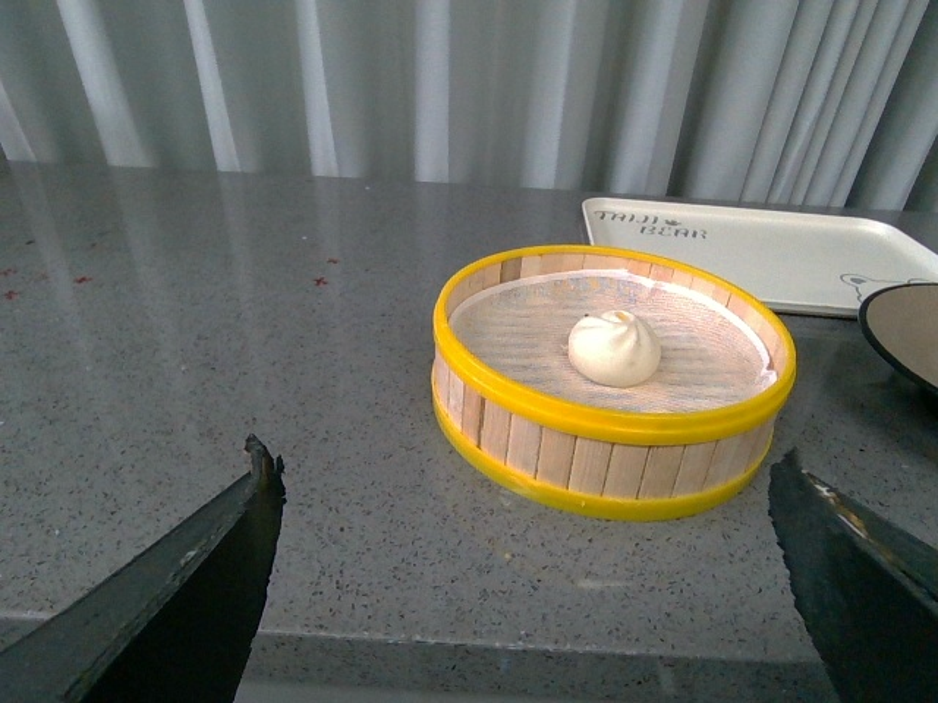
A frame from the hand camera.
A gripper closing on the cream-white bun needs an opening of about 0.056m.
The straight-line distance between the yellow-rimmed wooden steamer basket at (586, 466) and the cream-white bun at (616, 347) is 0.090m.
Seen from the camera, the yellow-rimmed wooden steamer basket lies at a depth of 0.285m.
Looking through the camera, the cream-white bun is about 0.346m away.
